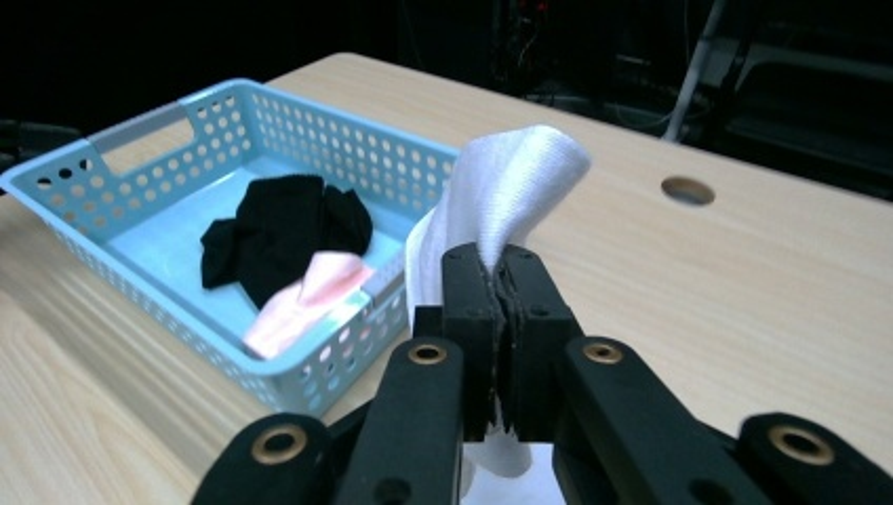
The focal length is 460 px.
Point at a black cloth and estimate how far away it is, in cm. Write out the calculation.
Position in the image: (281, 232)
Opposite edges: (202, 274), (354, 193)
Size in pixels = √((354 - 202)² + (274 - 193)²) = 172 px
Real size ≈ 13.7 cm
Distance = focal length × real size / size in pixels = 460 × 13.7 / 172 = 36.6 cm
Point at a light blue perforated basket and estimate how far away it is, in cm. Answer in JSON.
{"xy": [127, 135], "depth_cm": 37.7}
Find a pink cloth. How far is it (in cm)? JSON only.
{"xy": [304, 301], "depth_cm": 30.9}
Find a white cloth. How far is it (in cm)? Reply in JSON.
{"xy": [504, 192], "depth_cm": 11.4}
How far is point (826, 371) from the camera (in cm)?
29.8
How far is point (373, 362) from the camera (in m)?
0.304
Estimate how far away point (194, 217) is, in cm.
41.3
